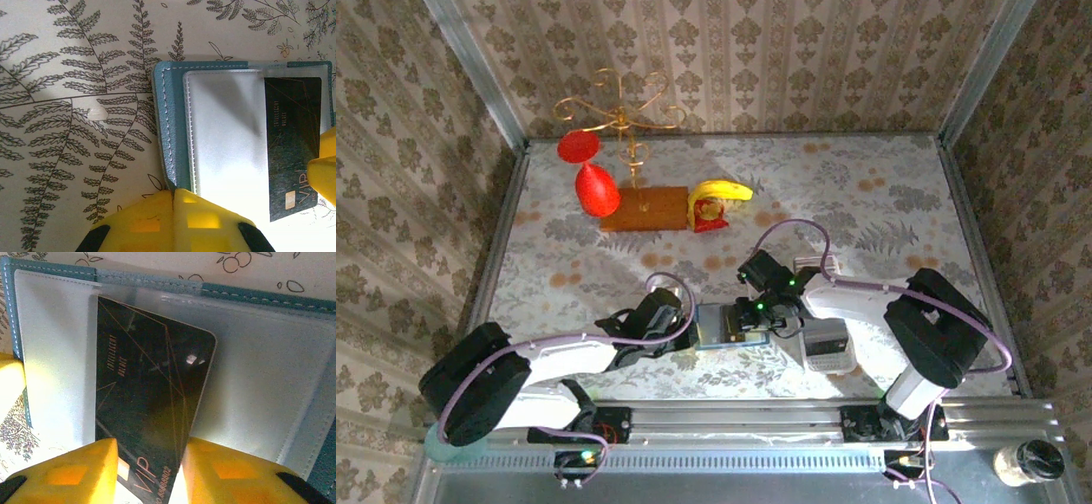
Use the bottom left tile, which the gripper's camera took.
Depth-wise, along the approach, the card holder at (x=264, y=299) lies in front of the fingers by 0.5 centimeters.
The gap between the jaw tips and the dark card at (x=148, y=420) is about 1.2 centimeters.
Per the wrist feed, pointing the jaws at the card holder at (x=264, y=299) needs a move up.
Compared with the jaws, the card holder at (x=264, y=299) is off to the right.
